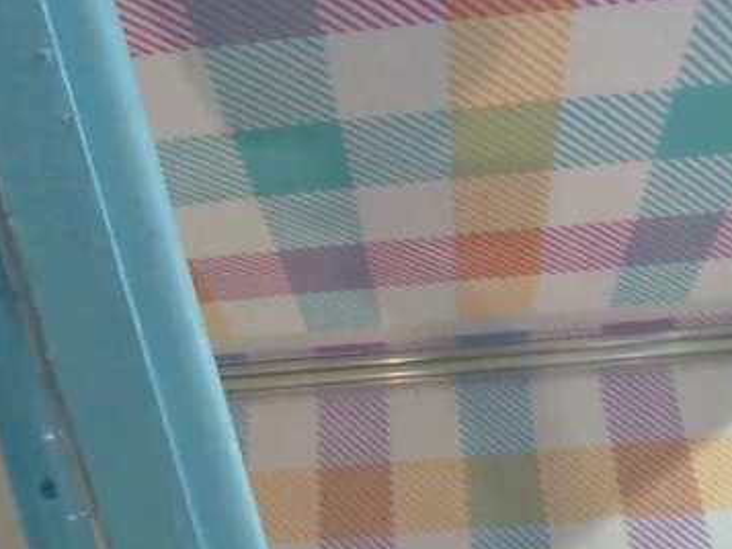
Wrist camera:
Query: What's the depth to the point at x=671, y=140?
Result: 0.683m
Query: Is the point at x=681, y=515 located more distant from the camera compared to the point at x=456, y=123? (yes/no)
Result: yes
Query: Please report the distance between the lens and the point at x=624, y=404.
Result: 0.966m
